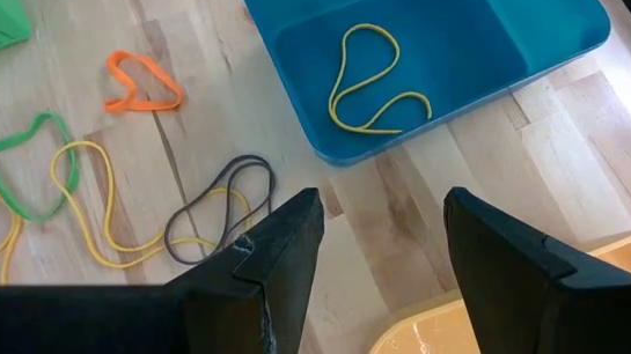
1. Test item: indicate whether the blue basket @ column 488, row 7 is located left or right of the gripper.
right
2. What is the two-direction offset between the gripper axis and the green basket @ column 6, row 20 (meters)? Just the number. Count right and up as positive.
-0.220, 0.045
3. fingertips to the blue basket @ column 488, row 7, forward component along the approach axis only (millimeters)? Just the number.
206
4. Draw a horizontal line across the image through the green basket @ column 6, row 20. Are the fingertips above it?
no
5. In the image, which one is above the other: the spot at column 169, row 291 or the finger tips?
the finger tips
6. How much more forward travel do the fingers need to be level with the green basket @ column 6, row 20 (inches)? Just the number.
5.6
